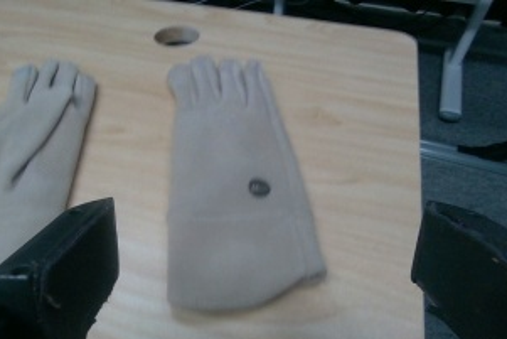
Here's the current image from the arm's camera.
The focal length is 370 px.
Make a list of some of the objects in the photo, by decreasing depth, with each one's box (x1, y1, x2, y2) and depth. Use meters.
1. metal chair leg: [440, 0, 492, 121]; 1.342 m
2. beige glove: [168, 57, 325, 310]; 0.215 m

